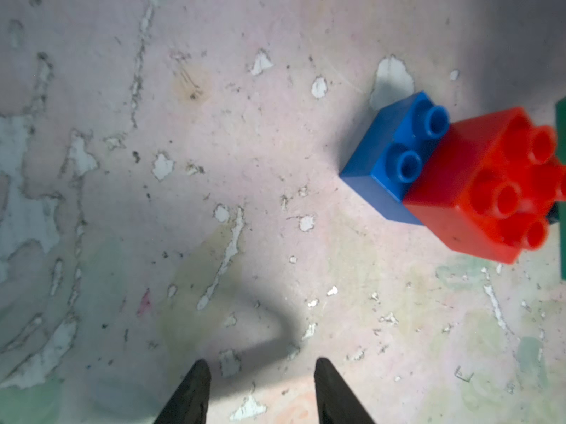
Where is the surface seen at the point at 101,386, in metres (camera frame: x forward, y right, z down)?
(0.078, -0.067, 0.060)

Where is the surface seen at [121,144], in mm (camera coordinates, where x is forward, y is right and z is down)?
(73, -52, -20)

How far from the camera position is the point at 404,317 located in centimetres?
11.8

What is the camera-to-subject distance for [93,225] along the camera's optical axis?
0.073m

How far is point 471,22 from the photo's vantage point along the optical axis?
10.8 cm

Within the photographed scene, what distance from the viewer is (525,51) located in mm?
119

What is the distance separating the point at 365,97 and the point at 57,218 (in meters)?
0.115

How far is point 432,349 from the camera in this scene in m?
0.126

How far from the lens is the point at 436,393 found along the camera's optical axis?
0.131m

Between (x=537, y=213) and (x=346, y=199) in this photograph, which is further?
(x=346, y=199)

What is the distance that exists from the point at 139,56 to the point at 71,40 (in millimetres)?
18

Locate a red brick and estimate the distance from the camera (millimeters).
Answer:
(481,190), 70 millimeters

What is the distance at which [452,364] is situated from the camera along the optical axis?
5.20 inches

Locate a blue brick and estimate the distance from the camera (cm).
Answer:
(381,158), 8.3 cm

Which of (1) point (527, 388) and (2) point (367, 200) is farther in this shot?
(1) point (527, 388)

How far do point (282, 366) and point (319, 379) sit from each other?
2.3 centimetres

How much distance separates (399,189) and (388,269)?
1.63 inches

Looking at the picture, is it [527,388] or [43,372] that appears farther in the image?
[527,388]

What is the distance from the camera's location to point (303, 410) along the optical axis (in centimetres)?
10.6
